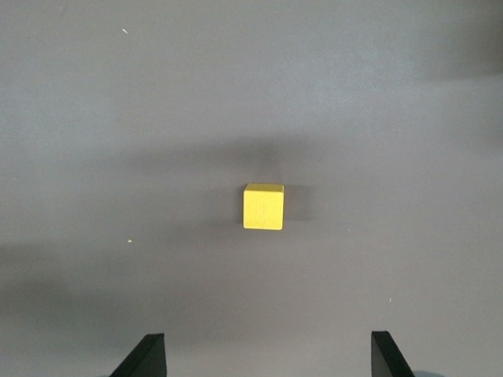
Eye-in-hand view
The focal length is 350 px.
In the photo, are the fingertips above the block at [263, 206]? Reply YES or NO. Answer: NO
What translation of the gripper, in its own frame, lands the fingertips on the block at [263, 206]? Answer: 0.8 inches left; 1.3 inches up; 11.0 inches forward
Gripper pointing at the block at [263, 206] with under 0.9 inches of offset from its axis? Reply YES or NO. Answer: NO
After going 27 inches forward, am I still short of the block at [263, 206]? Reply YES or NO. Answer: NO
